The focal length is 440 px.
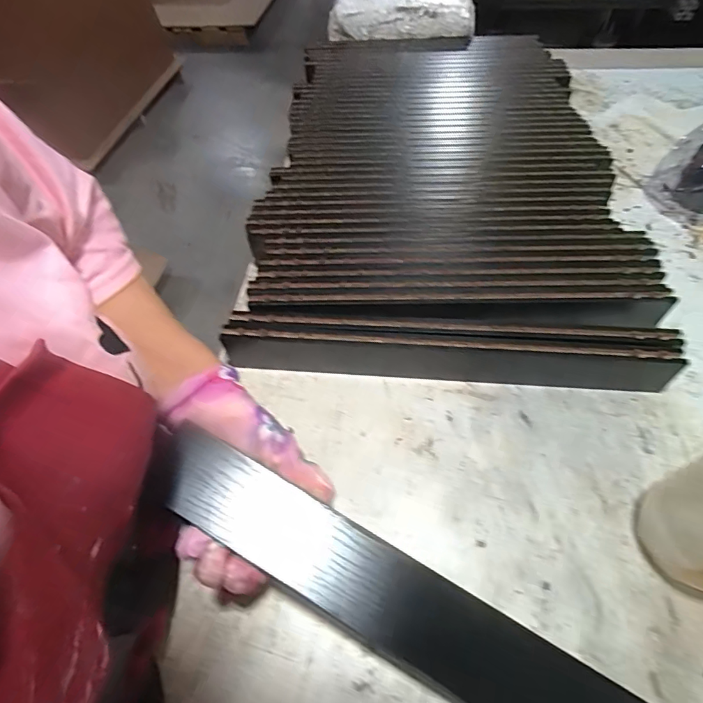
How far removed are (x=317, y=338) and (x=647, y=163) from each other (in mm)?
523

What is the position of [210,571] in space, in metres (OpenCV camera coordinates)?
(-0.080, 0.123, 0.268)

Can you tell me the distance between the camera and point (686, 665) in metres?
0.30

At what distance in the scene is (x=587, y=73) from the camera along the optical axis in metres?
0.71

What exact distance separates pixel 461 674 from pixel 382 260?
32.7cm

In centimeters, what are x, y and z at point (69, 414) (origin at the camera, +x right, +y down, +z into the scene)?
(-11.5, 2.5, 18.8)

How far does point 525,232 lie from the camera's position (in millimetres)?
443

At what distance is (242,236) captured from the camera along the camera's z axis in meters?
2.17

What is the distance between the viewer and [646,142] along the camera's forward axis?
57.6 cm

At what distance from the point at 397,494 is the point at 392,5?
813 millimetres

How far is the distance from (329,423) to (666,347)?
29.6cm

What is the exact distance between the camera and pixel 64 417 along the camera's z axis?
0.19m

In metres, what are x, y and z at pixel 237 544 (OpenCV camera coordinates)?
(-0.070, 0.117, 0.289)

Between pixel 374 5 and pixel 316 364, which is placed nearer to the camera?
pixel 316 364

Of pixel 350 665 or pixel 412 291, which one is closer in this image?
pixel 350 665

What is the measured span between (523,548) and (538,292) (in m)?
0.21

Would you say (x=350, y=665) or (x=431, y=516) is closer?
(x=350, y=665)

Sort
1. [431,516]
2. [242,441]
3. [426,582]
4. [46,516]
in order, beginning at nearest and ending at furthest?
[46,516], [426,582], [242,441], [431,516]

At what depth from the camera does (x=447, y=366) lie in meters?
0.40

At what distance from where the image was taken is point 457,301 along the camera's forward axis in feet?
1.32

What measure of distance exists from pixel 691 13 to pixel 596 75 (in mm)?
867

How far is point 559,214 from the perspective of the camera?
45.8cm

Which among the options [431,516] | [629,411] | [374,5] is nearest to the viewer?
[431,516]
